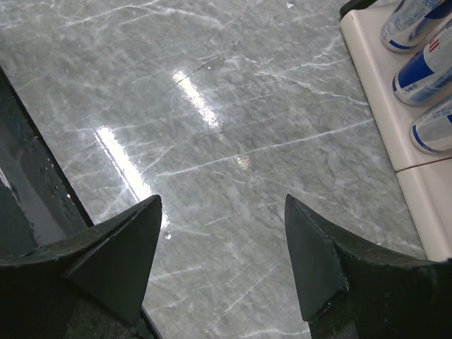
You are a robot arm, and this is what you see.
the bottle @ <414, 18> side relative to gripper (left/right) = Right.
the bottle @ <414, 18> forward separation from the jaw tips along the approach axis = 254 mm.
